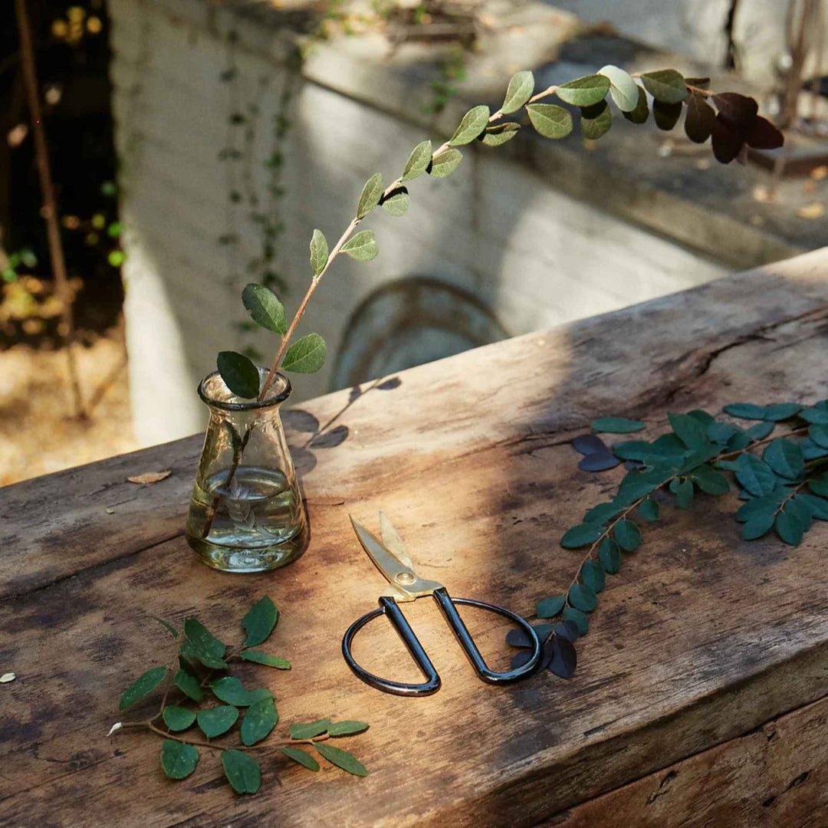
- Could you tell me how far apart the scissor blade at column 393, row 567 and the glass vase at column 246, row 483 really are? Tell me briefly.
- Estimated: 9 cm.
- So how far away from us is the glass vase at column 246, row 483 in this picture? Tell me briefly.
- Approximately 87 cm.
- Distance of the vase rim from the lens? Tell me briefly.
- Close to 84 cm.
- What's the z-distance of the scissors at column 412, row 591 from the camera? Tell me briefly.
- Estimated at 85 cm.
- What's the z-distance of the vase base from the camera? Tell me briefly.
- Approximately 87 cm.
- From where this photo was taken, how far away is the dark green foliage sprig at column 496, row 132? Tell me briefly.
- Close to 89 cm.
